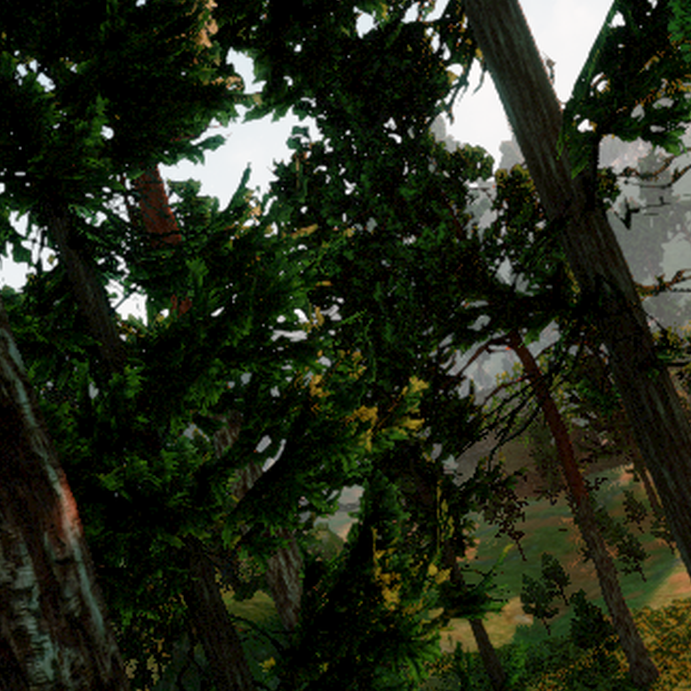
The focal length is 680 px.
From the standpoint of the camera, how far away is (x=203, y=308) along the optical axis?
5362 millimetres

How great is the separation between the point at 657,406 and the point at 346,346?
49.4 ft

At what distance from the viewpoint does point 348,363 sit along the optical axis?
625cm

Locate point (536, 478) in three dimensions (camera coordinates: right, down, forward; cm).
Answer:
(2015, 1403, 6899)

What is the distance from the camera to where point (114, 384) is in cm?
495

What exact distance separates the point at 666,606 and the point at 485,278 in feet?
73.6

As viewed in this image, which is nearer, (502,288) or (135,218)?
(502,288)

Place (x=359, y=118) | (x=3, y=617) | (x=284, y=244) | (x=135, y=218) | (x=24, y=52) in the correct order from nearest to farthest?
1. (x=3, y=617)
2. (x=284, y=244)
3. (x=24, y=52)
4. (x=359, y=118)
5. (x=135, y=218)

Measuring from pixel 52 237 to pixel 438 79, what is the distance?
19053 millimetres

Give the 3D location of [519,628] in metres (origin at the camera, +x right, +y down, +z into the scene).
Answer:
(10.76, 17.38, 40.11)

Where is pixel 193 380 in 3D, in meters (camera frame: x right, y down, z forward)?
(-1.16, 0.29, 5.47)

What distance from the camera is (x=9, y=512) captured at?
2080mm

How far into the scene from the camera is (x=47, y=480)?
225cm

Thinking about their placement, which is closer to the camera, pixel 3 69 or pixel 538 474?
pixel 3 69

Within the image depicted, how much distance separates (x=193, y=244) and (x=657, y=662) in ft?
90.1

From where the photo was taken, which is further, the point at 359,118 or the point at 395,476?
the point at 395,476

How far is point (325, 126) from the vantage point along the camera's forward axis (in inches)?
912

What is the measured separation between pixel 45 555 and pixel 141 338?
5885mm

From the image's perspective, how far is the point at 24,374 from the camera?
7.85 ft

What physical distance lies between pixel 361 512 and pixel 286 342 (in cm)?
283

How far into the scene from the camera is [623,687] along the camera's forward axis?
81.7 ft

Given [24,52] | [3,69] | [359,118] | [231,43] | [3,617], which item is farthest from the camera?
[359,118]

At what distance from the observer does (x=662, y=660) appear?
25.9 metres
